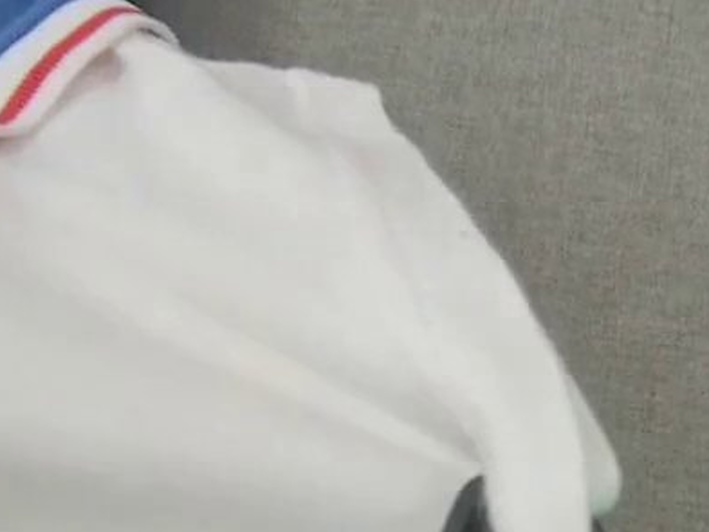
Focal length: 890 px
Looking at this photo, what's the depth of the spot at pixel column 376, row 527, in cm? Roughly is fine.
Roughly 12 centimeters
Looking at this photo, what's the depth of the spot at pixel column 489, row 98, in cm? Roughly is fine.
Roughly 24 centimeters
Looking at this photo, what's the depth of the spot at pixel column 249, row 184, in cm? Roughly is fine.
Roughly 15 centimeters
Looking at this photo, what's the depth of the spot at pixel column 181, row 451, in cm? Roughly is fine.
Roughly 13 centimeters
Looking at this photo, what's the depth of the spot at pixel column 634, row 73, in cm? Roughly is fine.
Roughly 24 centimeters
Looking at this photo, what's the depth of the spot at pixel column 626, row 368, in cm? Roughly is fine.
Roughly 20 centimeters
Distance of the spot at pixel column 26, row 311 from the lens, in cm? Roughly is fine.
Roughly 15 centimeters
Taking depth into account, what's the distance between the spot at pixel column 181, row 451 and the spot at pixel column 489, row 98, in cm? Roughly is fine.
Roughly 14 centimeters
